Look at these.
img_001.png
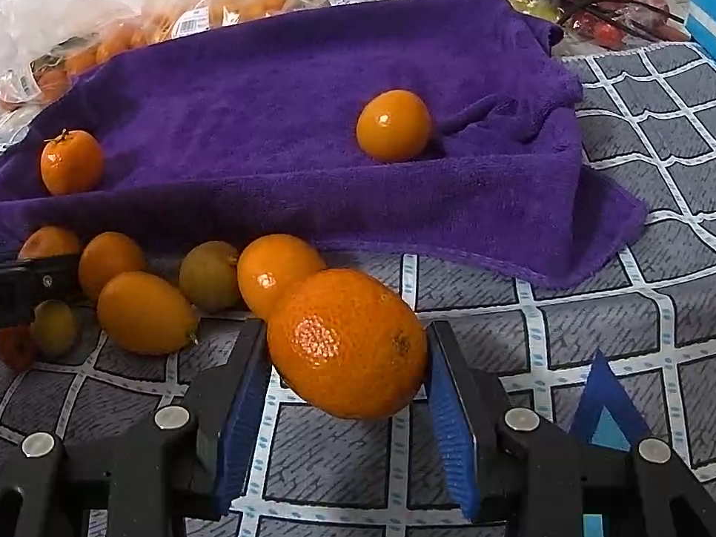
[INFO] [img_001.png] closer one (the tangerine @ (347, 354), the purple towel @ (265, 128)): The tangerine
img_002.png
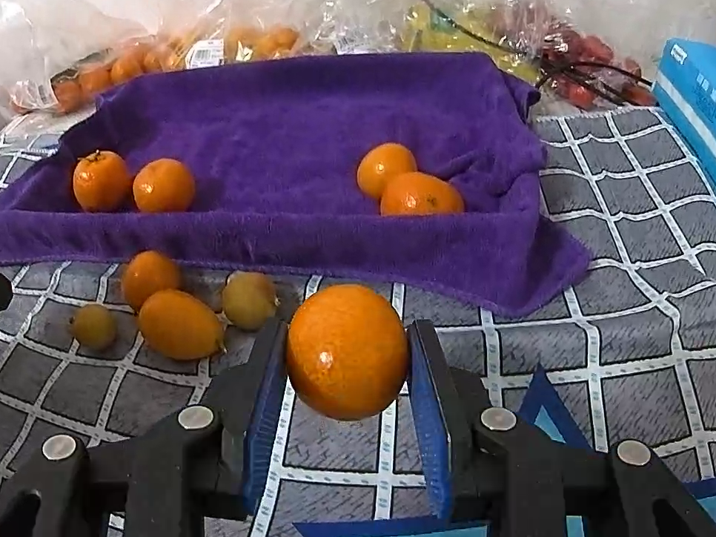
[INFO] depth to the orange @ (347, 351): 0.101 metres
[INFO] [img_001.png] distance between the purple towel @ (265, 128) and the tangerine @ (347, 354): 0.189 metres
